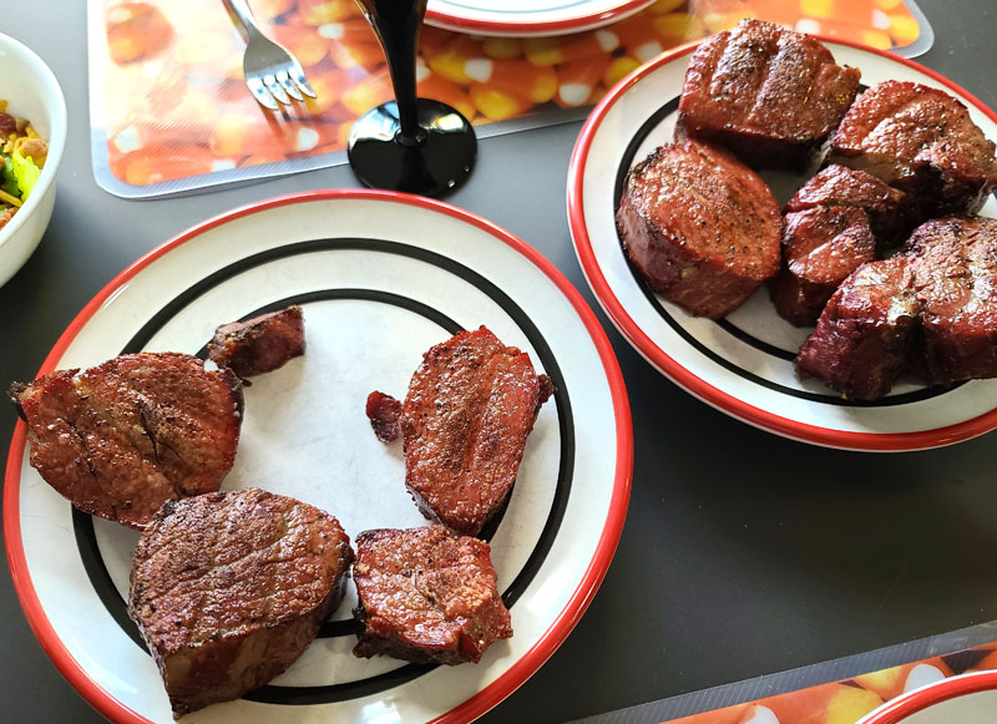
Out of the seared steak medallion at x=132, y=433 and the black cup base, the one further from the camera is the black cup base.
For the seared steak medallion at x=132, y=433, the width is 8.0 centimetres.
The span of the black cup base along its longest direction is 6.5 centimetres.
